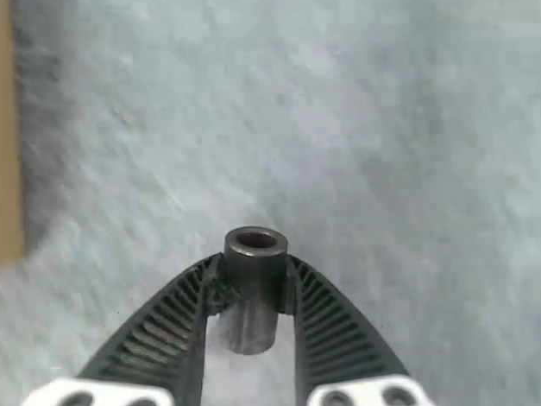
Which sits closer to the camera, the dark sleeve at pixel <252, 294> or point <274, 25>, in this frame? the dark sleeve at pixel <252, 294>
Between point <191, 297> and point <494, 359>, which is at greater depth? point <494, 359>
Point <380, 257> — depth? roughly 17.4 cm
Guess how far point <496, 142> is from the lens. roughly 19.6 cm
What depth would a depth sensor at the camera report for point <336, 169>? roughly 17.1 cm
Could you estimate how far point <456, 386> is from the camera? roughly 16.8 cm
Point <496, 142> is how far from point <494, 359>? roughly 10.3 cm
